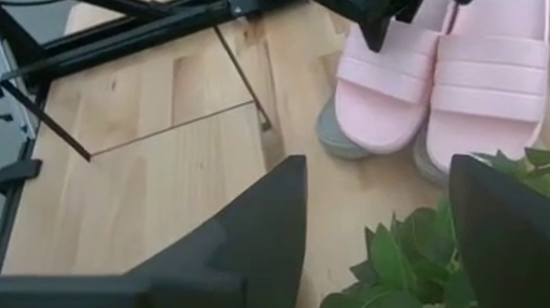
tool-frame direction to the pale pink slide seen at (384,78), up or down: down
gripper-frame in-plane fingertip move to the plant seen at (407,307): 3.1 cm right, 17.4 cm down
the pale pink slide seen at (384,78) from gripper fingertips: 34.7 cm
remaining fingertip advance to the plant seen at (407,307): 13.2 cm
